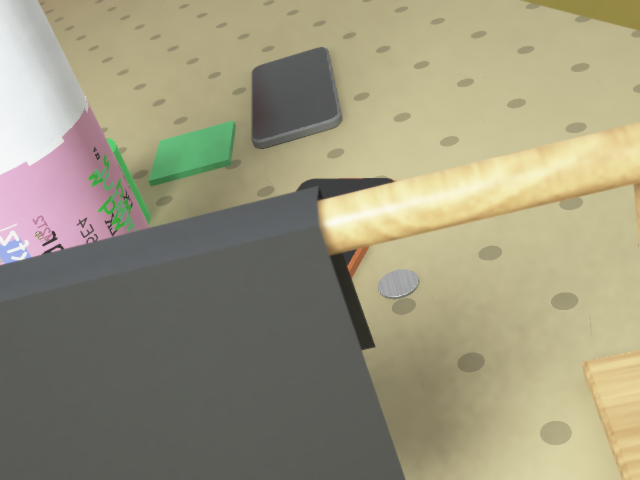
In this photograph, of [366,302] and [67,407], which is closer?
[67,407]

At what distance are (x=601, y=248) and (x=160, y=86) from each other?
48.3 centimetres

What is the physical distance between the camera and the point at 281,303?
223 millimetres

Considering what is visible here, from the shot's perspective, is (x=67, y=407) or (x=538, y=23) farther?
(x=538, y=23)

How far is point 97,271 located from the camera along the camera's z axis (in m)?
0.222

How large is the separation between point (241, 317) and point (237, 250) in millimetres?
21

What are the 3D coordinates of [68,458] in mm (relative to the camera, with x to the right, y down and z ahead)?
(-77, 67, 256)

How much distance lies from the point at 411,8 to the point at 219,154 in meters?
0.255

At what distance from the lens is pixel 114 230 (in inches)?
14.46

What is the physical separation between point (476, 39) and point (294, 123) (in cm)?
16.8

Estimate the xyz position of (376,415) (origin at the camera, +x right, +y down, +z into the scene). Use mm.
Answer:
(16, 51, 245)

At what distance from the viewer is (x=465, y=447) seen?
13.91 inches

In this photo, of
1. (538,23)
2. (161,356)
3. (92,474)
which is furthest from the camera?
(538,23)

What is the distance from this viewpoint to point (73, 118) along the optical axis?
0.346m

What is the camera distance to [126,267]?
0.219 meters

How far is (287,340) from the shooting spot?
0.230 meters

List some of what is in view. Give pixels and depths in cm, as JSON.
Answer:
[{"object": "coin", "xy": [398, 284], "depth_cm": 44.9}]

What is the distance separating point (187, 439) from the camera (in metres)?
0.251
